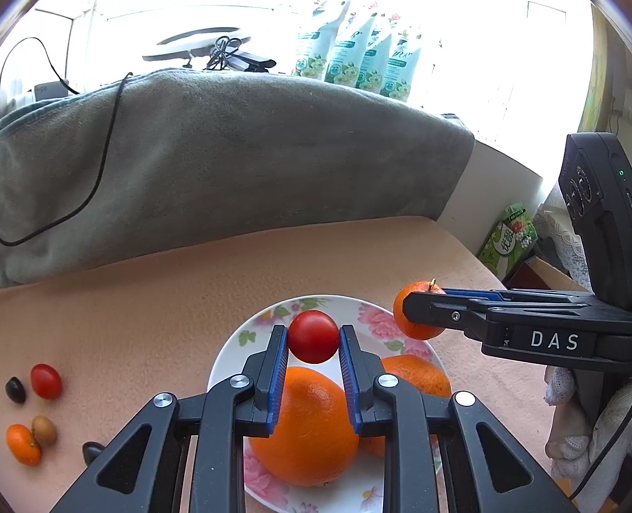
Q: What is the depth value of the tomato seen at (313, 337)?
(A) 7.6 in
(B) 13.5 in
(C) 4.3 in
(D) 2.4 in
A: (C) 4.3 in
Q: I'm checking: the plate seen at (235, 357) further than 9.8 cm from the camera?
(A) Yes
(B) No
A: (A) Yes
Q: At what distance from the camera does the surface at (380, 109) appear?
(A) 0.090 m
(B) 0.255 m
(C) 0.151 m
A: (B) 0.255 m
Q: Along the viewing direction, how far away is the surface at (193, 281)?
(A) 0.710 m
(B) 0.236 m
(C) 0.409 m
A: (B) 0.236 m
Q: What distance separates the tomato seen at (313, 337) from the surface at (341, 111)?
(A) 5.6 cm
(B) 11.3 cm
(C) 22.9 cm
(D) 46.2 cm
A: (C) 22.9 cm
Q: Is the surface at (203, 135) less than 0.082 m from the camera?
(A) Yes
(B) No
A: (B) No
